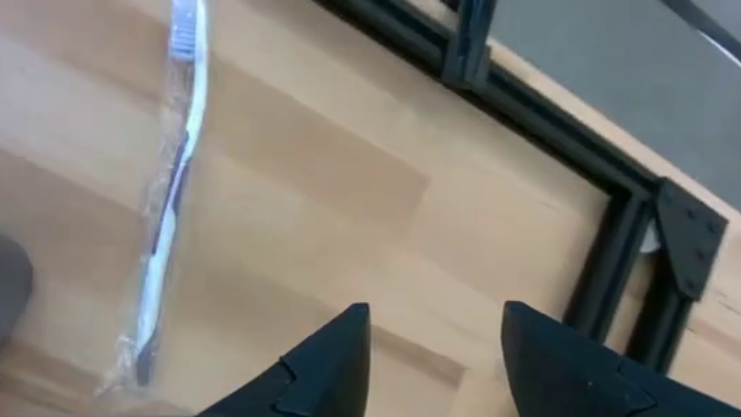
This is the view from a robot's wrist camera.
To get the tool pointing straight at the toothbrush, which way do I go and by how much? Answer in m. left by 0.113 m, up by 0.066 m
Along the line the hand is pointing, how far ahead of the fingertips does the toothbrush lie? Answer in m. 0.140 m
